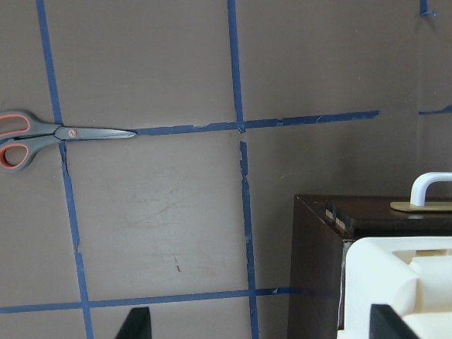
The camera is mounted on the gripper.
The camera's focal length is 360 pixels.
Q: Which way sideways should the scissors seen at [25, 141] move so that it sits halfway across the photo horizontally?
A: right
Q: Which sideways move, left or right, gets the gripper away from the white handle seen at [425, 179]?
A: left
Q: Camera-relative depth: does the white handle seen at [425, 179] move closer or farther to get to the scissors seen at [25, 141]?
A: farther
